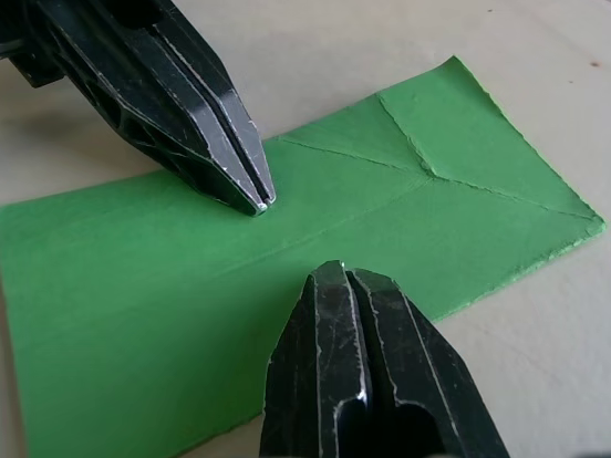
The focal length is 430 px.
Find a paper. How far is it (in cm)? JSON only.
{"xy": [153, 295], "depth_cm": 10.0}
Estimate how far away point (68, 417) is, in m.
0.08
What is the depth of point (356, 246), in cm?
11.4
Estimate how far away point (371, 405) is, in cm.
6.0
